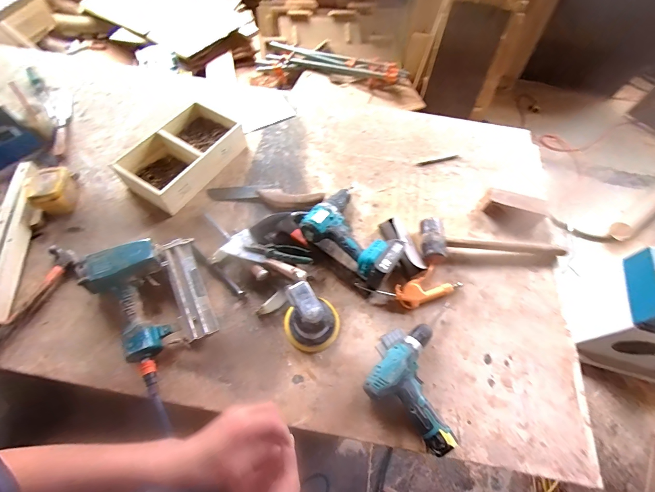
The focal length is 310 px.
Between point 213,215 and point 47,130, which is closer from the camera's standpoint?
point 213,215

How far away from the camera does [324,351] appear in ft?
2.181

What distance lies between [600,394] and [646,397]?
177 millimetres

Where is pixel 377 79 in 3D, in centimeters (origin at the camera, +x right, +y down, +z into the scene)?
(30.9, -103.5, 194.8)

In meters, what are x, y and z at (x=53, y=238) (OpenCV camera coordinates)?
(-0.677, -0.017, 0.776)

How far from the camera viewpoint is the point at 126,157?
83.0cm

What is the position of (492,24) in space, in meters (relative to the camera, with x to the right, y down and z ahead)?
(0.875, -1.175, 1.669)

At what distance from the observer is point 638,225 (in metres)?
1.818

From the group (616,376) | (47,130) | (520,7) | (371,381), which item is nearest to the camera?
(371,381)

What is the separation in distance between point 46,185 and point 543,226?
127.5cm

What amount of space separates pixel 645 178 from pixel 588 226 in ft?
2.112

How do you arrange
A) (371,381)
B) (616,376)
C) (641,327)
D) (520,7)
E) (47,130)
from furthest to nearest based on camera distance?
(520,7) → (616,376) → (641,327) → (47,130) → (371,381)

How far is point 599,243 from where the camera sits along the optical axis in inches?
70.30

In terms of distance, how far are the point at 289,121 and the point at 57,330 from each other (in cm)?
79.8

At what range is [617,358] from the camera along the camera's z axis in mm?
1435

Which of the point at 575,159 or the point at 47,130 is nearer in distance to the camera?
the point at 47,130

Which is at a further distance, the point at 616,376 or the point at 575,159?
the point at 575,159

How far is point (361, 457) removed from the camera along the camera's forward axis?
1228mm

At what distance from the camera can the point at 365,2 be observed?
2149mm

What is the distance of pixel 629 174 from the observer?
208.0cm

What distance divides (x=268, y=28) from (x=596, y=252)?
92.46 inches

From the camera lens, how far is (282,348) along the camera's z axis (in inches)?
26.07

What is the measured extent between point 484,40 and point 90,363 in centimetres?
220.2
